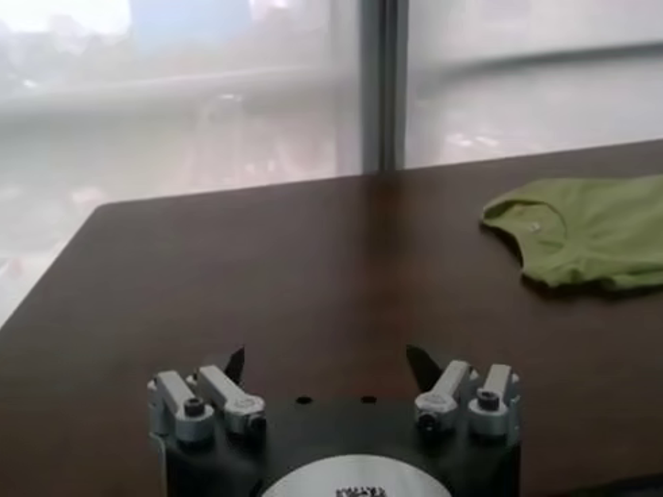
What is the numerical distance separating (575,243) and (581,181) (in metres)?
0.191

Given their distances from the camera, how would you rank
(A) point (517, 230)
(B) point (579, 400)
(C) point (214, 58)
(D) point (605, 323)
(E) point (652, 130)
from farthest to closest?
(E) point (652, 130) → (C) point (214, 58) → (A) point (517, 230) → (D) point (605, 323) → (B) point (579, 400)

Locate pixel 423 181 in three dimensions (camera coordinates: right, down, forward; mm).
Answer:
(146, -106, 718)

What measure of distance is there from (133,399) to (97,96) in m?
0.663

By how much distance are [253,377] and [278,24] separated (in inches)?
26.70

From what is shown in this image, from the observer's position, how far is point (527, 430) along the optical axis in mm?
318

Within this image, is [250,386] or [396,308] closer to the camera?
[250,386]

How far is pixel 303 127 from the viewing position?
898mm

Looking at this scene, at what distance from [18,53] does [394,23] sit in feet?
2.237

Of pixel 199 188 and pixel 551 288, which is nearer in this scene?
pixel 551 288

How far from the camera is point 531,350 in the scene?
0.387m

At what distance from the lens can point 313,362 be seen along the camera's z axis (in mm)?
385

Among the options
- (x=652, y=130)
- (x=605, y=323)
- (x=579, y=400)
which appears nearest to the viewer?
(x=579, y=400)

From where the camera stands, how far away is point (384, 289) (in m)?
0.472

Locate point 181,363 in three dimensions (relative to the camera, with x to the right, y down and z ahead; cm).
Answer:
(-13.5, 10.3, 39.1)

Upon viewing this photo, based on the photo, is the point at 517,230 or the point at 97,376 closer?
the point at 97,376

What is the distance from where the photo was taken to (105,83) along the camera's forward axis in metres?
0.797

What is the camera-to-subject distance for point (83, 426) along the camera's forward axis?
0.335 m

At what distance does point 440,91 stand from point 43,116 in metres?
0.773

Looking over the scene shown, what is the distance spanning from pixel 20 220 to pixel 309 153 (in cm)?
60.7

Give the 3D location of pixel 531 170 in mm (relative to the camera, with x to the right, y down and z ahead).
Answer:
(325, -126, 737)

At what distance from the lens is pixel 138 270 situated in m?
0.530

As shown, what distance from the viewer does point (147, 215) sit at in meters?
0.670
